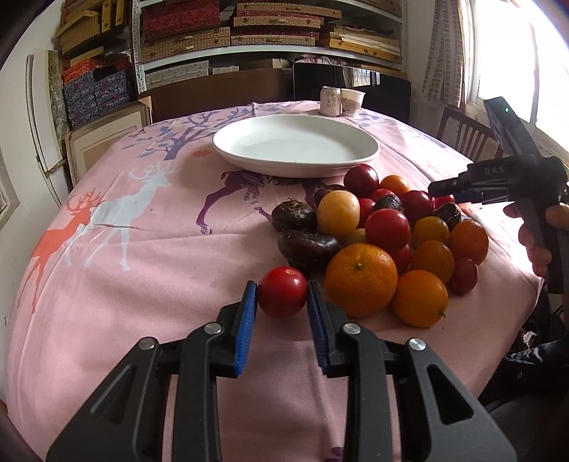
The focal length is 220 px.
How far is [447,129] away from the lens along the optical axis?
71.4 centimetres

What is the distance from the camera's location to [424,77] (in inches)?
41.34

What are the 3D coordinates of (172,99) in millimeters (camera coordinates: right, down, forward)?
(-639, -790, 987)

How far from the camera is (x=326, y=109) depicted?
563 mm

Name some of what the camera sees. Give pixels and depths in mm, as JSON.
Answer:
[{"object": "can", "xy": [330, 101], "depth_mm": 542}, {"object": "red tomato", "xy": [283, 291], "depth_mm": 110}, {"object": "white plate", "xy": [295, 149], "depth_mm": 333}, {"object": "paper cup", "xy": [352, 102], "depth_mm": 539}, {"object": "large orange", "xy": [361, 279], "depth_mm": 112}]

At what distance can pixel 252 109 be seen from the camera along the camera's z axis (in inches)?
23.68

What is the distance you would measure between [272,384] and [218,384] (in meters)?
0.03

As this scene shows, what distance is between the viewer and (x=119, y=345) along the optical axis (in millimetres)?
104

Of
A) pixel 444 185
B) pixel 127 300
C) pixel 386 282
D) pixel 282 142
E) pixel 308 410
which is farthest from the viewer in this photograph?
pixel 282 142

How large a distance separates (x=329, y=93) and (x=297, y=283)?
61.0cm

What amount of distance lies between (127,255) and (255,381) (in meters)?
0.16

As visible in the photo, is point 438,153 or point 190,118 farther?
point 190,118

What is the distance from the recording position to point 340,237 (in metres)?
0.17

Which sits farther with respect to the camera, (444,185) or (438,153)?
(438,153)

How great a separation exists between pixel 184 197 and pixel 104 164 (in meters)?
0.32

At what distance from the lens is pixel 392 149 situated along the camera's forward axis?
1.216ft

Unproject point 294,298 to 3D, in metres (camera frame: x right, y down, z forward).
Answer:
(0.006, 0.033, 0.110)

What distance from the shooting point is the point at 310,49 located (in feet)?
3.36
